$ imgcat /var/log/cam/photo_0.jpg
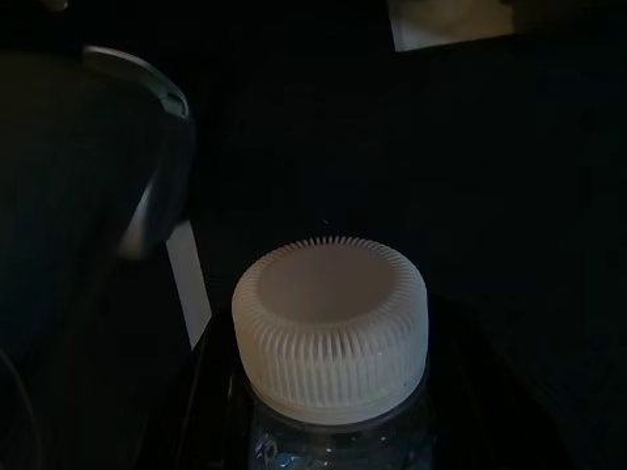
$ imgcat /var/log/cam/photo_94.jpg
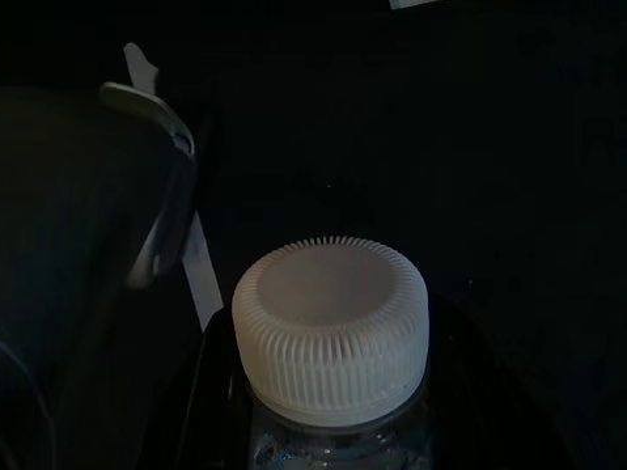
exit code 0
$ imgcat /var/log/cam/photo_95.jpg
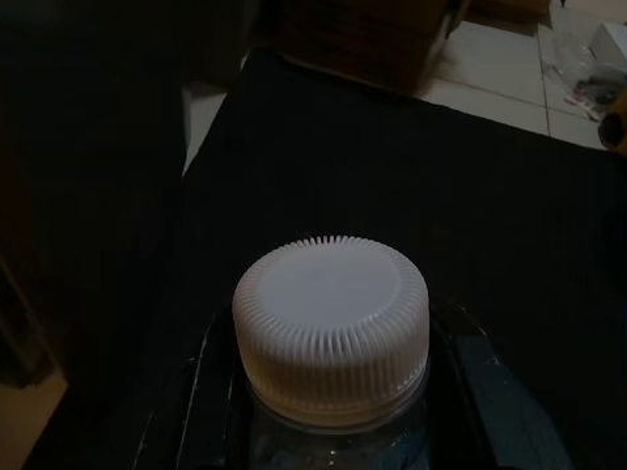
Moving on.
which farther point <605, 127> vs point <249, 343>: Point <605, 127>.
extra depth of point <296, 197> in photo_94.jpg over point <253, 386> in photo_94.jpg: 54.2 cm.
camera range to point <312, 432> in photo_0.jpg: 7.2 cm.
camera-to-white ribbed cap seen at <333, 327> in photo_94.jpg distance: 6.7 cm.
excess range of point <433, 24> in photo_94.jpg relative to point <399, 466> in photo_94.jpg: 54.7 cm.
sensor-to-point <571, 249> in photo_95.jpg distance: 99.1 cm.
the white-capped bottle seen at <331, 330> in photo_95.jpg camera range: 7.0 cm.
